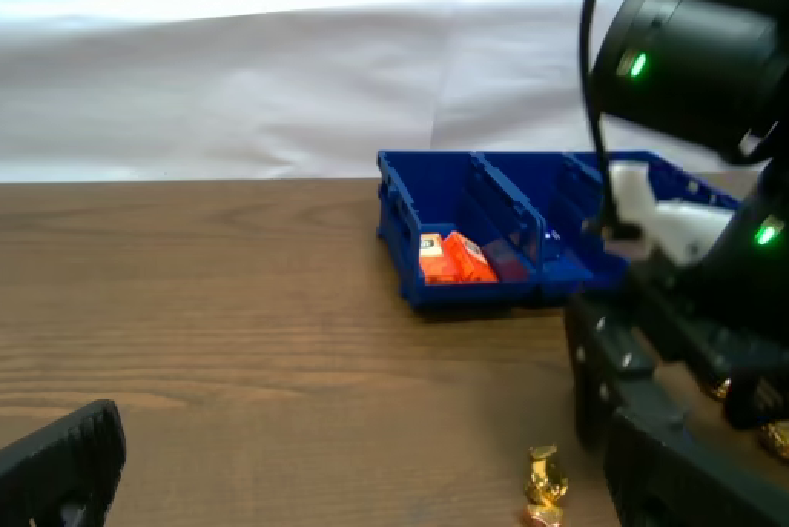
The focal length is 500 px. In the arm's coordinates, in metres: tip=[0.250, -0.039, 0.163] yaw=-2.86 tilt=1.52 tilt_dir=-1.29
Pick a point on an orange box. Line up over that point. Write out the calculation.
Orange box: at (436, 265)
Going straight down, the gripper lands: below the picture
Error right in the picture ≈ 0.058 m
Error up in the picture ≈ 0.286 m
Picture right, in the arm's axes = (cos(yaw), sin(yaw)) = (cos(-2.86), sin(-2.86)) = (-0.961, -0.278)
Picture up, in the arm's axes = (-sin(yaw), cos(yaw)) = (0.278, -0.961)
Move = error right × picture right + error up × picture up = 0.058 × (-0.961, -0.278) + 0.286 × (0.278, -0.961) = (0.024, -0.291) m
Goal = tip + move = (0.250, -0.039) + (0.024, -0.291) = (0.274, -0.330) m
Distance to move = √(0.024² + (-0.291)²) = 0.292 m
Lined up to begin with (within 0.02 m)? 0.292 ≥ 0.02, so no
